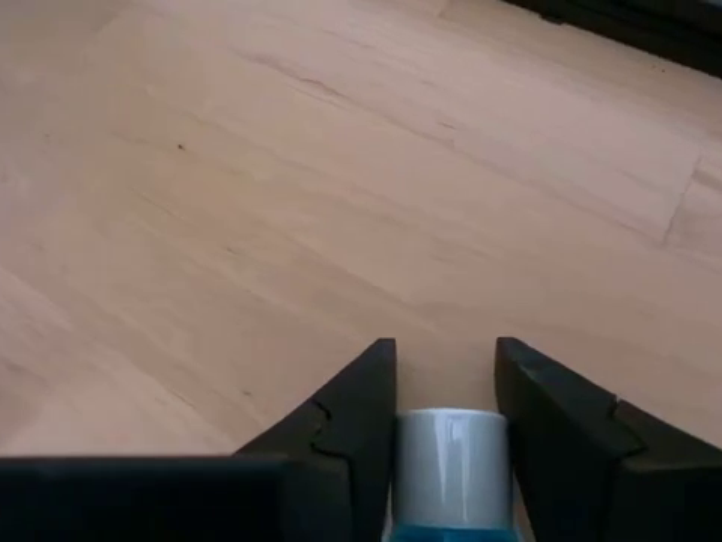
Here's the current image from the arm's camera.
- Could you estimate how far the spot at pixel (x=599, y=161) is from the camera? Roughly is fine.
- about 13 centimetres
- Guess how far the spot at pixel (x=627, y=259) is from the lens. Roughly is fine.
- about 12 centimetres
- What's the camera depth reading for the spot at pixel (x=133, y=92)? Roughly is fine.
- about 16 centimetres
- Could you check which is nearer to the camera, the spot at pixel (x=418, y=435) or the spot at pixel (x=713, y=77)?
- the spot at pixel (x=418, y=435)
